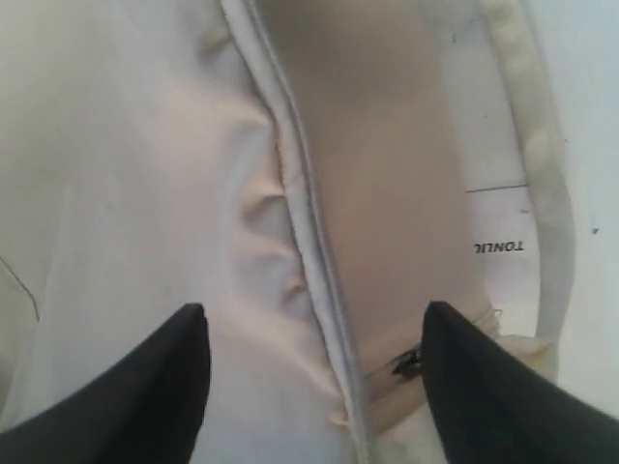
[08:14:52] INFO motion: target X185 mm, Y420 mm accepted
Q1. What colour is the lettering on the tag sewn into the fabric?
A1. The lettering is black.

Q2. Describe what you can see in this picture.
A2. Two dark gripper fingers are above pale, creased fabric with a raised seam and a small tag with printed lettering, which appears upside down.

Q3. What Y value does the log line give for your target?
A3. The log line gives a Y value of 420 mm.

Q4. How far does the white label @ (x=498, y=247) lie from the point of view of this shot? Reply in plain English.
A4. Approximately 11.0 in.

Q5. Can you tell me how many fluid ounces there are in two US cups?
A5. There are 16 US fluid ounces in two US cups.

Q6. Which of these is closer to the viewer: point (x=421, y=23) or point (x=474, y=409)? Reply in plain English.
A6. That would be point (x=474, y=409).

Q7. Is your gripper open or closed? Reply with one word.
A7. Open

Q8. In the actual world, point (x=479, y=51) is how far from the white label @ (x=498, y=247)? Reply in plain English.
A8. Approximately 4.4 in.

